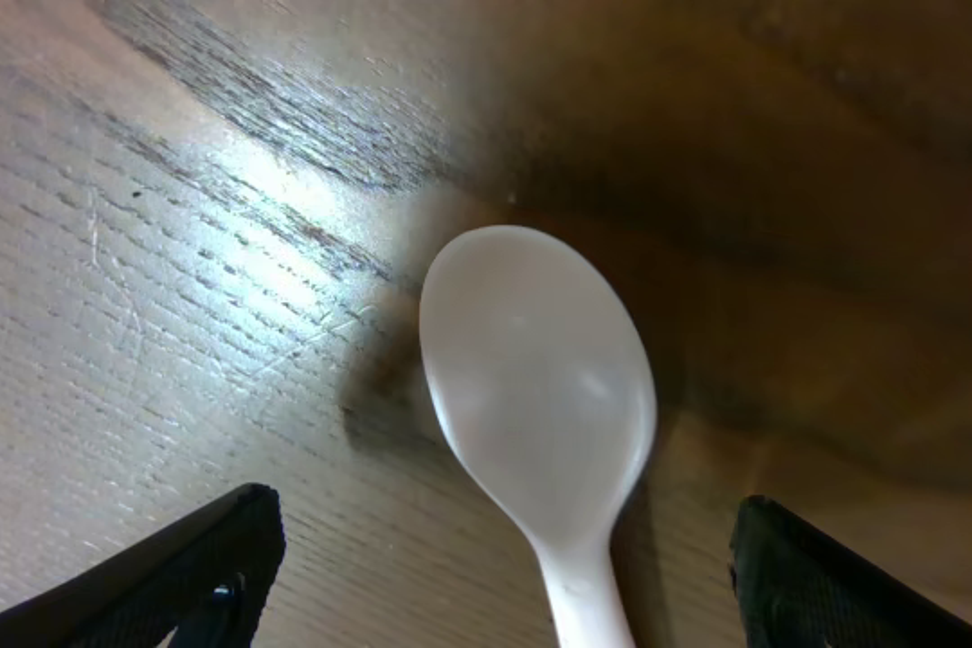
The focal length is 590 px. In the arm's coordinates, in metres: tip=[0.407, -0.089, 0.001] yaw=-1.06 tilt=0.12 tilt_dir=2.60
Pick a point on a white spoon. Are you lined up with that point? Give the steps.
White spoon: at (530, 341)
Going straight down, the gripper lands at: (502, 524)
Offset right in the image ≈ 0.004 m
Offset up in the image ≈ 0.033 m
Image right, in the arm's axes = (cos(yaw), sin(yaw)) = (cos(-1.06), sin(-1.06)) = (0.489, -0.872)
Image up, in the arm's axes = (-sin(yaw), cos(yaw)) = (0.872, 0.489)
Move = offset right × image right + offset up × image up = 0.004 × (0.489, -0.872) + 0.033 × (0.872, 0.489) = (0.031, 0.013) m
Goal = tip + move = (0.407, -0.089) + (0.031, 0.013) = (0.438, -0.076) m
Distance to move = √(0.031² + 0.013²) = 0.034 m
Lined up (within 0.02 m)? 0.034 ≥ 0.02, so no
